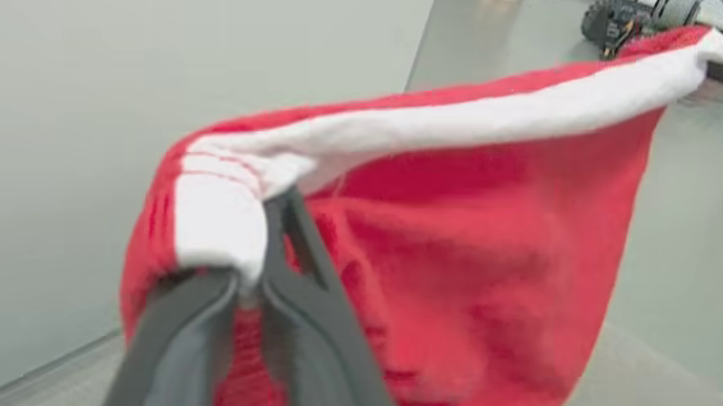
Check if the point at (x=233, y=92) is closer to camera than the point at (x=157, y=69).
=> no
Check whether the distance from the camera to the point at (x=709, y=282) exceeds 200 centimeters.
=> no
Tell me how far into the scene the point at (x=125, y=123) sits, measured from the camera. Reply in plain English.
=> Roughly 63.3 centimeters from the viewpoint.
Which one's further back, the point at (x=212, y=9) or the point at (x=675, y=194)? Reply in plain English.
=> Farther: the point at (x=675, y=194)
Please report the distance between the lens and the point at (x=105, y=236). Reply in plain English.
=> It's roughly 70.0 centimeters from the lens.
